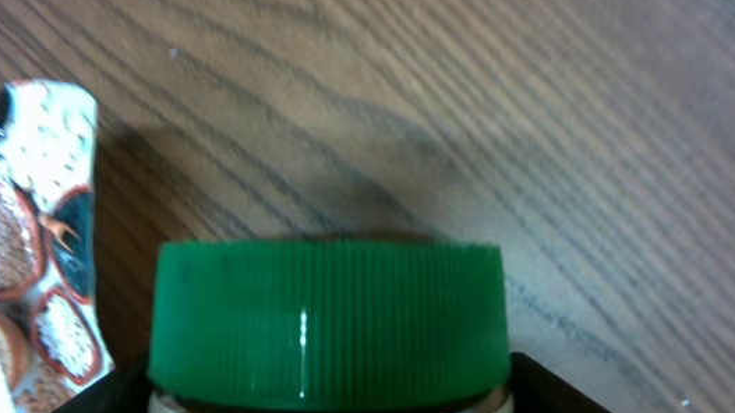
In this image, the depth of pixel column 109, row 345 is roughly 0.125 m.
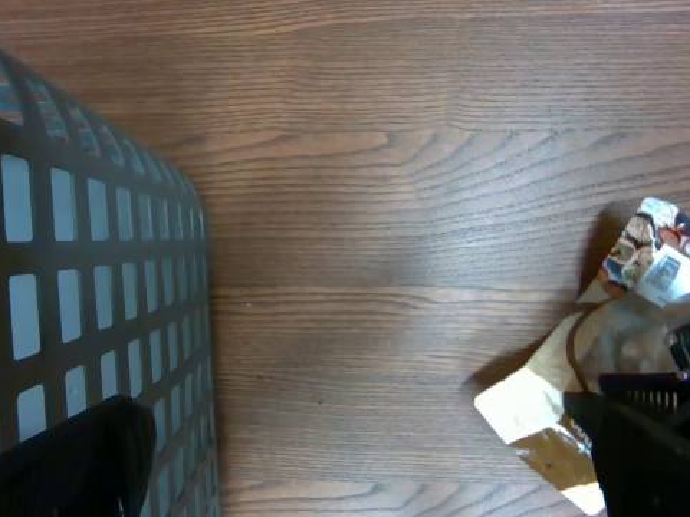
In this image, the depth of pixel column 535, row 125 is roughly 0.358 m.
